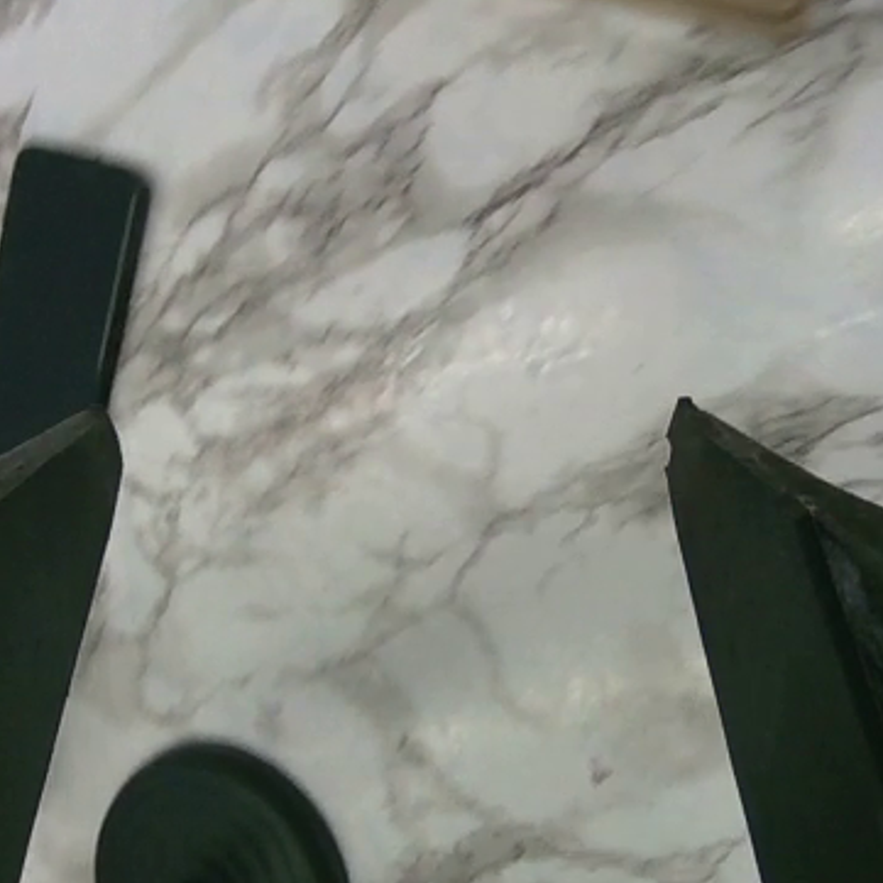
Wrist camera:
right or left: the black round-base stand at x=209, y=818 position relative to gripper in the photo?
Left.
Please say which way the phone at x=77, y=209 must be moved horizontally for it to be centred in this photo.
Right.
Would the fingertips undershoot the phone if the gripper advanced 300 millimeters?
No.
